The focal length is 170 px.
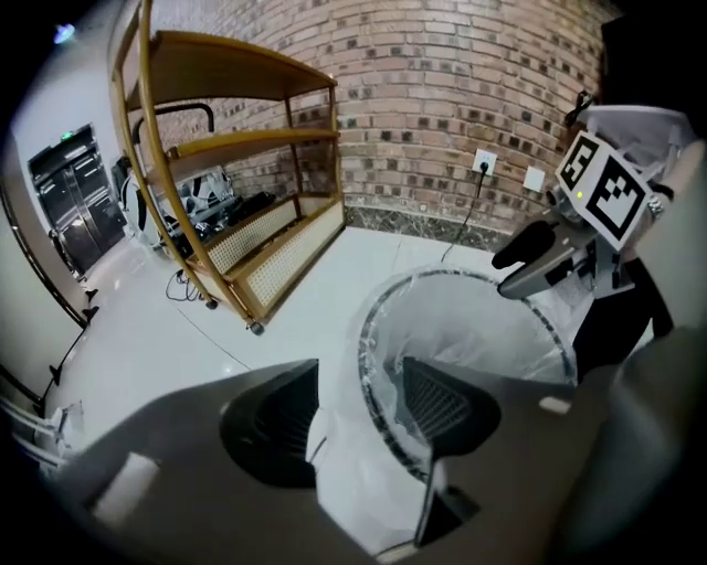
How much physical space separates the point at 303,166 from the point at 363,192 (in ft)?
1.182

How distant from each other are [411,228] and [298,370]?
830 millimetres

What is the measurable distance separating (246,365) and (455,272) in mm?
503

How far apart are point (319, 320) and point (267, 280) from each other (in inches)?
7.18

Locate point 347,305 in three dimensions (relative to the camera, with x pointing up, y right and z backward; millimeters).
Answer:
(-79, -29, -502)

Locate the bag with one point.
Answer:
(476, 319)

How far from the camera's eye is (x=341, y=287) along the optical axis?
559 mm

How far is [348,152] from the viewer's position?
65.5 cm

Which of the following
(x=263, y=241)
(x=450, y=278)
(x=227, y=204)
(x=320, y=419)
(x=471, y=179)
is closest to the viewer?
(x=450, y=278)

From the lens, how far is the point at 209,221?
84.8 cm

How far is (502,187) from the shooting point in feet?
1.696

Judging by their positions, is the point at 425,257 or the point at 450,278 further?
the point at 425,257

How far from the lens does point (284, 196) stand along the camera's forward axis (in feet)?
3.035

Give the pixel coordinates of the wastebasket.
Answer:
[362,370]

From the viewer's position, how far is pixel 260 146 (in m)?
0.362

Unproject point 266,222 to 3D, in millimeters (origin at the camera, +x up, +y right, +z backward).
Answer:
(264, -418, -697)

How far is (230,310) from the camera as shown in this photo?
489 millimetres

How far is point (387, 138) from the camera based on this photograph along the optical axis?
0.567 meters

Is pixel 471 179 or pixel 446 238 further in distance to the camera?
pixel 446 238
